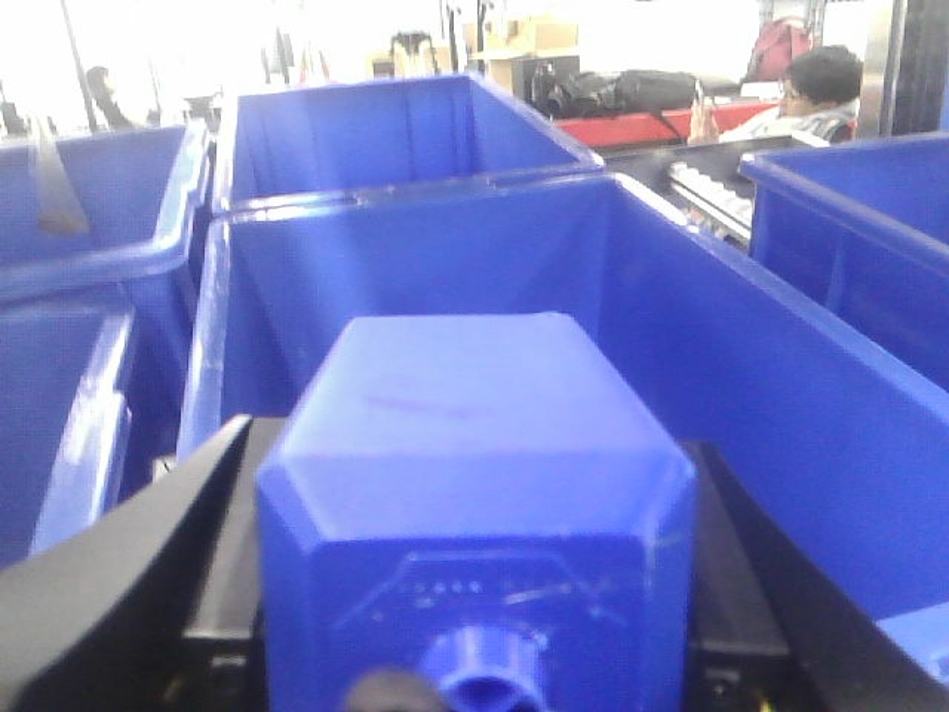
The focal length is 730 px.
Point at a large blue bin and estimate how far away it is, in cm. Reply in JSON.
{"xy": [337, 140], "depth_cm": 103.5}
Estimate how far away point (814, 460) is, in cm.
41.3
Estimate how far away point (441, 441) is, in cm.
7.9
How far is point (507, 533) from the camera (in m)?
0.067
